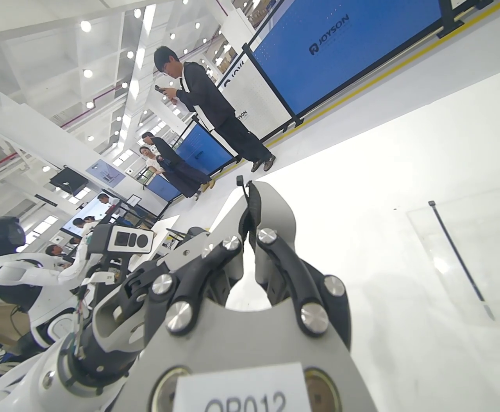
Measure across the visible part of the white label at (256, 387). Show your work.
Actual span ≈ 3.3 cm
Edges: (176, 387), (305, 387)
Span in the image = 305 − 176 = 129 px
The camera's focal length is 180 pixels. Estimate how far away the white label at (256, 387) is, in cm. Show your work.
Distance = focal length × actual span / span in the image = 180 × 3.3 / 129 = 4.6 cm
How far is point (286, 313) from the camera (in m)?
0.06
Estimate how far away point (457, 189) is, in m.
0.21
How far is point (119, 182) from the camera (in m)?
4.20
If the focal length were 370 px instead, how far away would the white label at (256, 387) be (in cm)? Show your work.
Distance = focal length × actual span / span in the image = 370 × 3.3 / 129 = 9.5 cm
